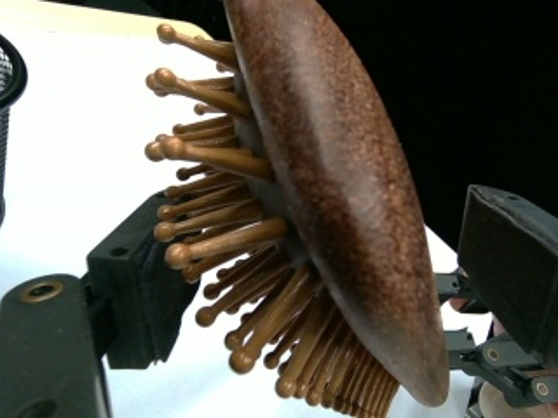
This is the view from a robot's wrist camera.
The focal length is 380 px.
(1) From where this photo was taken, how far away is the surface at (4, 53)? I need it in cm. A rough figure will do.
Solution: 18 centimetres
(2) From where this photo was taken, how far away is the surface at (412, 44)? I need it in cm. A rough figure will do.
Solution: 104 centimetres
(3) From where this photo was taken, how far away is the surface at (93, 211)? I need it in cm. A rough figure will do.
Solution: 27 centimetres
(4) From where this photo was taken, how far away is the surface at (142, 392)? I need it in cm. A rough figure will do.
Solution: 21 centimetres
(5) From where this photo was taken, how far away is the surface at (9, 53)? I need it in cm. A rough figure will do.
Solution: 18 centimetres
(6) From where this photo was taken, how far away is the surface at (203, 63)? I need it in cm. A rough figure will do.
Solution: 49 centimetres
